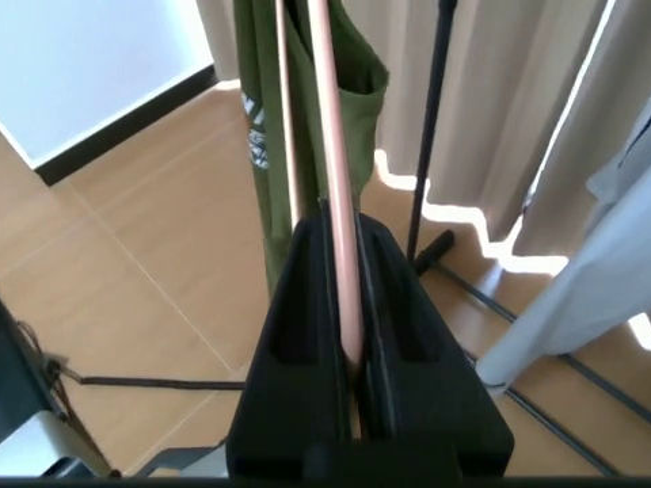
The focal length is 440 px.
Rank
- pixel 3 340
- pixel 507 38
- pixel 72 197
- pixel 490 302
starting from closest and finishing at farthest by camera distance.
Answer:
1. pixel 3 340
2. pixel 507 38
3. pixel 490 302
4. pixel 72 197

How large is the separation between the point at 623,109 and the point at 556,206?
0.264 m

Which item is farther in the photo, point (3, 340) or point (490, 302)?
point (490, 302)

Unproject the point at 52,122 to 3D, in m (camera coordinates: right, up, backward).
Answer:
(-0.950, 0.422, -1.481)

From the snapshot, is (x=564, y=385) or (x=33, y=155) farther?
(x=33, y=155)

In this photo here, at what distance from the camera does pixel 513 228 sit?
108.8 cm

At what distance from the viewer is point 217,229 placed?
1322mm

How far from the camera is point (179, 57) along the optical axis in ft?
5.532

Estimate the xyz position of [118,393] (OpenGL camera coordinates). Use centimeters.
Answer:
(-51.8, -37.5, -107.6)

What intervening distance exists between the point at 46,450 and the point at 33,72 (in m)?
1.445

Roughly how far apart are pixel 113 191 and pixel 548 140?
1298mm

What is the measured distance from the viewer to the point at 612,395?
93.2cm

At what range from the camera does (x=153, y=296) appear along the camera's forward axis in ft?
4.024

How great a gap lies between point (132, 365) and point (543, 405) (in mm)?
976

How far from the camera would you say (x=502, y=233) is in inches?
43.16

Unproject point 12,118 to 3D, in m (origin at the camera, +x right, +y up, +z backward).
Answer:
(-1.021, 0.410, -1.384)

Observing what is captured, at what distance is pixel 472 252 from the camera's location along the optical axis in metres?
1.111

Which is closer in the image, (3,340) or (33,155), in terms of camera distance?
(3,340)

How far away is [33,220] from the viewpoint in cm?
144.1

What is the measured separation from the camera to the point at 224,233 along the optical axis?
1.310 meters

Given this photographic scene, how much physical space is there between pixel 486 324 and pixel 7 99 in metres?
1.554

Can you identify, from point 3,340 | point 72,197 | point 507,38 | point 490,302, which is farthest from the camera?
point 72,197

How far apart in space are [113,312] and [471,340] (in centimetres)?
94.7
